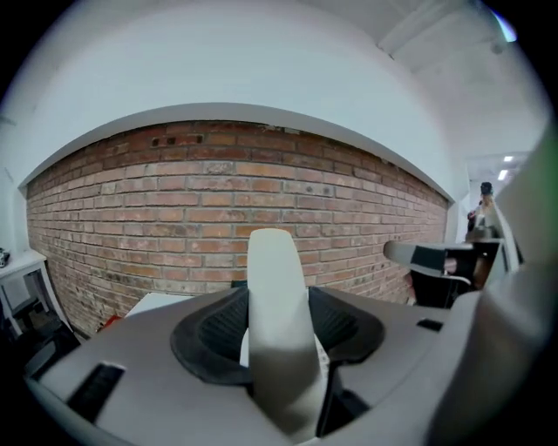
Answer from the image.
(1) Work out whether point (311, 234) or point (207, 181) is the more distant one.
Solution: point (311, 234)
(2) Judging by depth only, is point (372, 207) nearer to the viewer than point (282, 119)? Write 1 for yes and 0 for no.
Solution: 0
(3) Range to point (227, 229)? I need it in centimetres. Just the number.
Solution: 47.4
